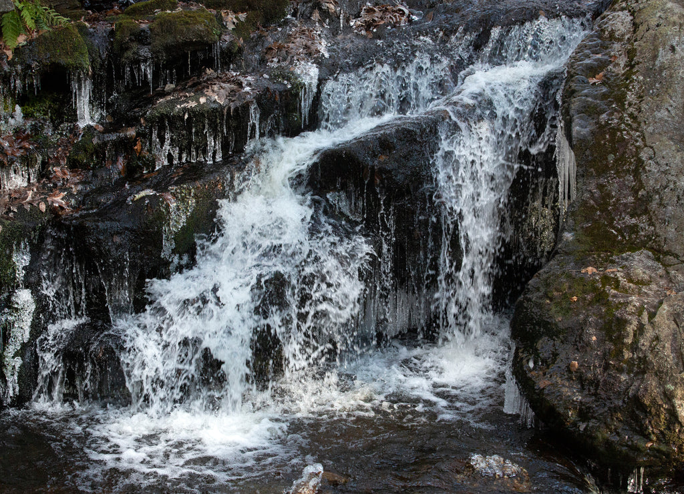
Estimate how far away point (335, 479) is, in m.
4.211
